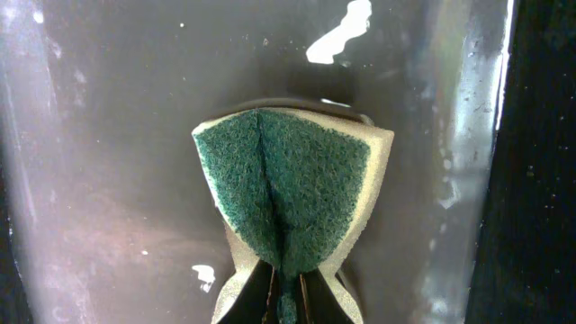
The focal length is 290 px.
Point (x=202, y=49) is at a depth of 9 cm.
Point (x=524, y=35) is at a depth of 8 cm.
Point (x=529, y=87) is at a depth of 8 cm.
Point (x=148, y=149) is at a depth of 10 cm.
